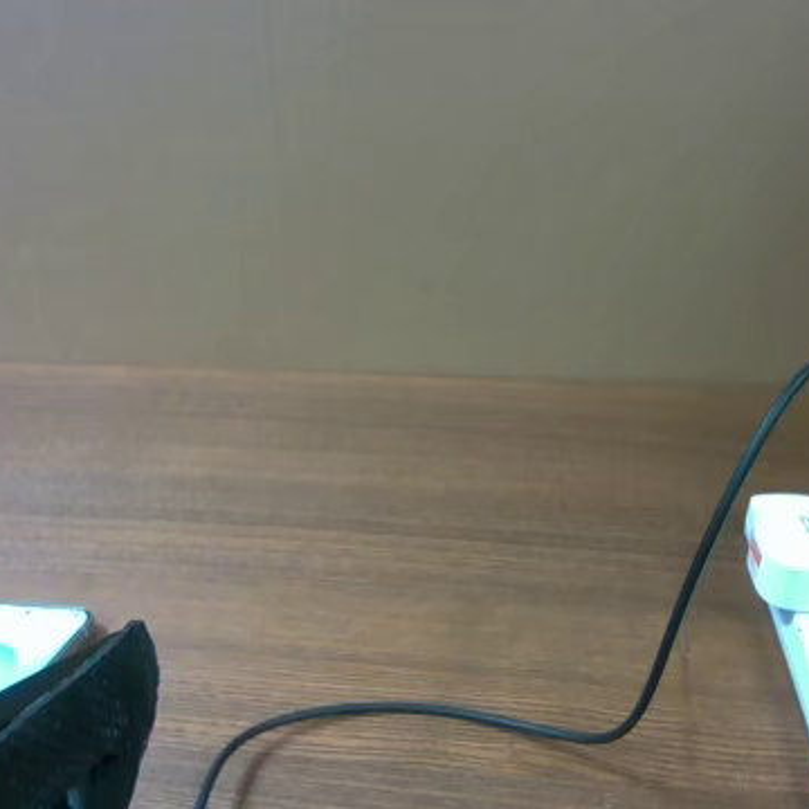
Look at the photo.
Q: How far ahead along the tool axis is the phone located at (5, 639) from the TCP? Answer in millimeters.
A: I'd say 191 mm.
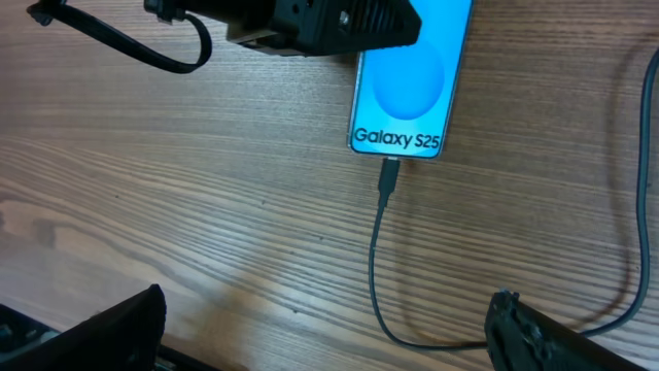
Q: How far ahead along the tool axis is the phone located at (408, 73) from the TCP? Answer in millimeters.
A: I'd say 158 mm.
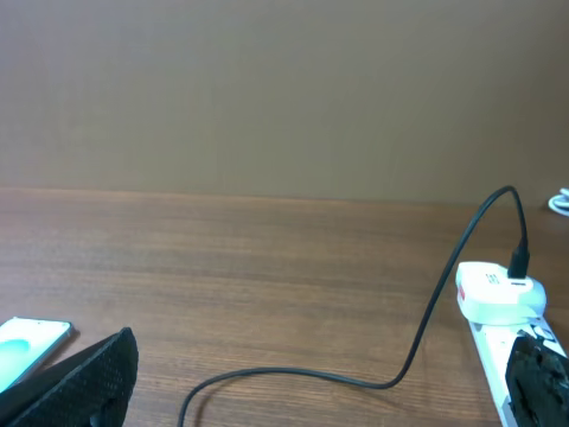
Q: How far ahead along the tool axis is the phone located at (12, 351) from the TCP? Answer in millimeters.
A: I'd say 175 mm.
